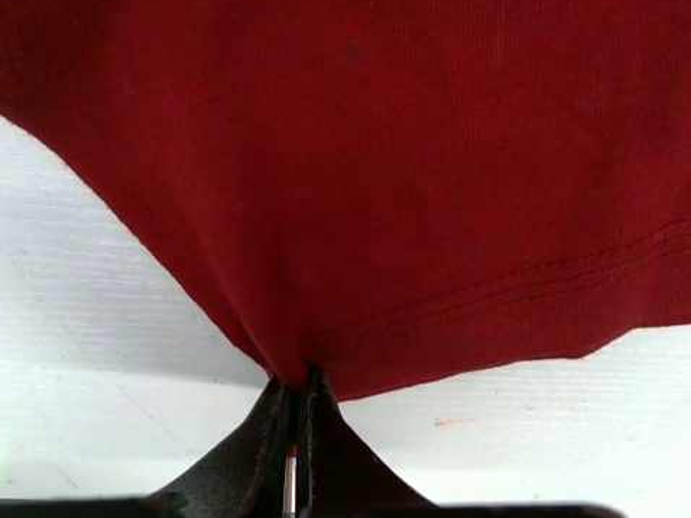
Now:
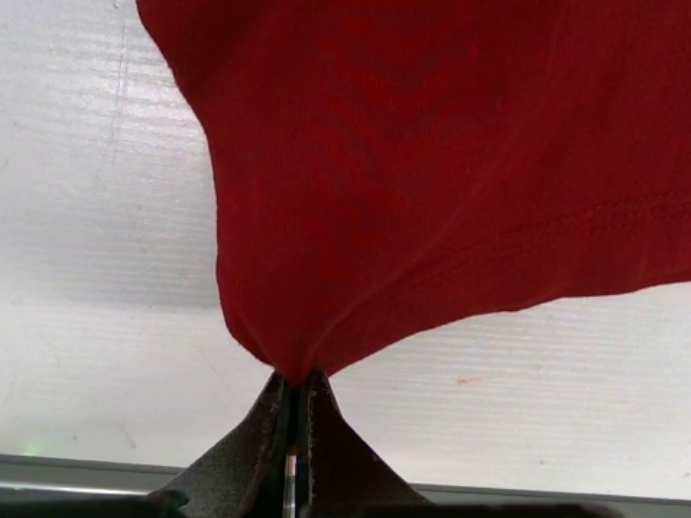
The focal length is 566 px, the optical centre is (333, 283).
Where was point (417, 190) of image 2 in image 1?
[367, 222]
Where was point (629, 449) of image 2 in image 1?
[638, 483]
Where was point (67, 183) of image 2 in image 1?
out of view
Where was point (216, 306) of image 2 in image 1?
[139, 354]
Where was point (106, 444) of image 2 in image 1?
[47, 486]
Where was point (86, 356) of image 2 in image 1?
[2, 406]
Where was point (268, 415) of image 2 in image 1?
on the gripper
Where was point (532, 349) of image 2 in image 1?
[523, 390]
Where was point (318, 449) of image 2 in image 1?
on the gripper
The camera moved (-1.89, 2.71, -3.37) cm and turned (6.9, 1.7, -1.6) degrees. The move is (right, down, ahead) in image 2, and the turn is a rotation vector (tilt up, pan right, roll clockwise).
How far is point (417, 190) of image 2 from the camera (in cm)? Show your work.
Match in image 1: (367, 222)
Lens distortion: small
With the camera's turn undone = (367, 222) rotated by (-6.9, -1.7, 1.6) degrees = (351, 291)
Parallax in y = 291 − 190 = 101 px
Pixels from centre = 291 − 283 = 8 px
Depth = (focal length × move down − pixels from centre × move ahead) ÷ parallax = (566 × 2.71 − 8 × (-3.37)) ÷ 101 = (1533.86 − (-26.96)) ÷ 101 = 1560.82 ÷ 101 = 15.5 cm
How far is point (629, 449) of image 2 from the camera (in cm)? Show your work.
Match in image 1: (638, 483)
Lens distortion: small
With the camera's turn undone = (638, 483) rotated by (-6.9, -1.7, 1.6) degrees = (625, 568)
Parallax in y = 568 − 449 = 119 px
Pixels from centre = 568 − 283 = 285 px
Depth = (focal length × move down − pixels from centre × move ahead) ÷ parallax = (566 × 2.71 − 285 × (-3.37)) ÷ 119 = (1533.86 − (-960.45)) ÷ 119 = 2494.31 ÷ 119 = 21.0 cm
